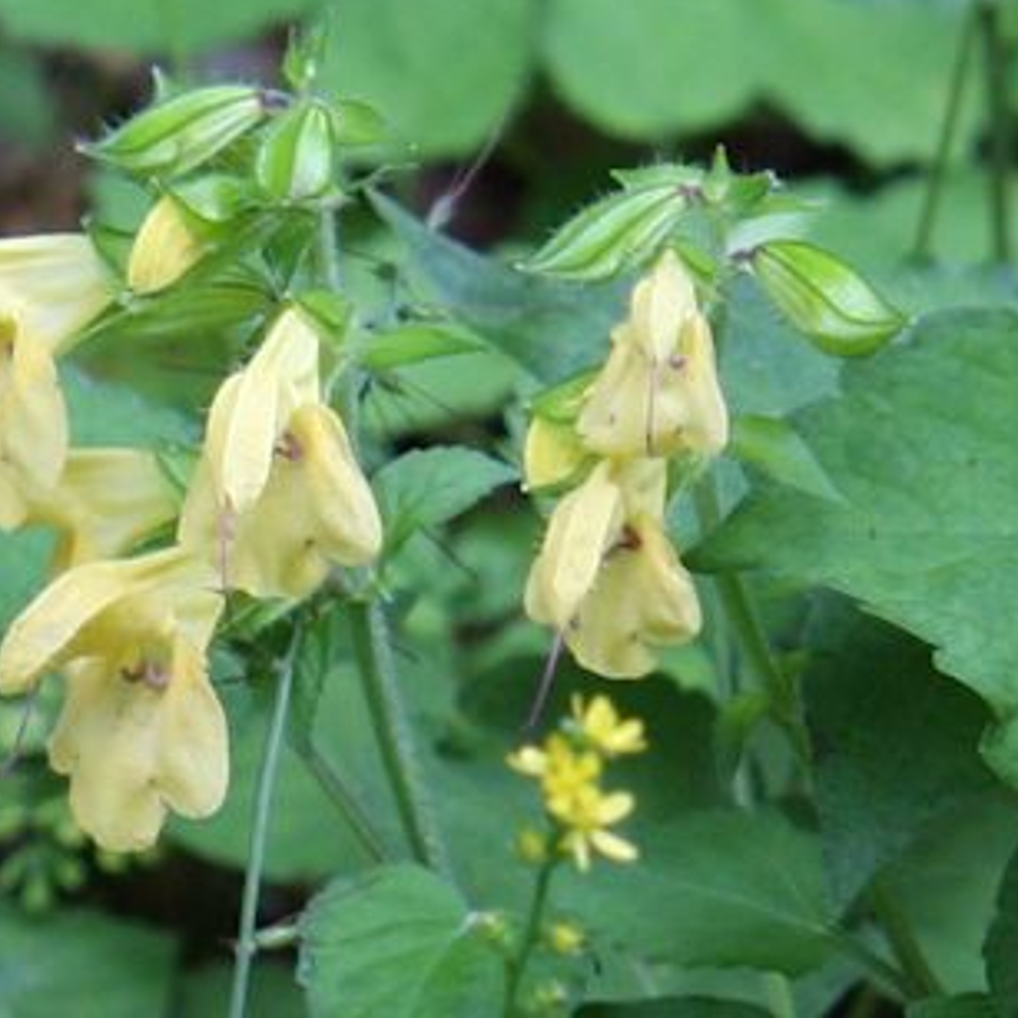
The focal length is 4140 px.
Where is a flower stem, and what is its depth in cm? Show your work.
Pixel: (754, 638)
Endpoints: (694, 489), (807, 767)
Apparent span = √((807 − 694)² + (767 − 489)²) = 300 px
Actual span ≈ 2.8 cm
Depth = focal length × actual span ÷ apparent span = 4140 × 2.8 ÷ 300 = 38.6 cm
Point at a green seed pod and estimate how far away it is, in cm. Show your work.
Pixel: (180, 130)
Endpoints: (94, 157), (263, 101)
Apparent span = √((263 − 94)² + (157 − 101)²) = 178 px
Actual span ≈ 1.6 cm
Depth = focal length × actual span ÷ apparent span = 4140 × 1.6 ÷ 178 = 37.2 cm
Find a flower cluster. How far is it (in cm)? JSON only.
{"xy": [101, 502], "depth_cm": 37.9}
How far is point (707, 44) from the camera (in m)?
0.70
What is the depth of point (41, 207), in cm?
77.5
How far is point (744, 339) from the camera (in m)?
0.41
